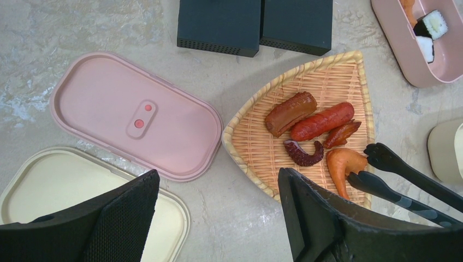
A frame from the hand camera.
From the point of view of a person staring straight into this camera, is the red sausage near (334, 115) toward their left or right?
Answer: left
If the camera wanted to lean toward the red sausage, which way would it lean, right or left?
Answer: right
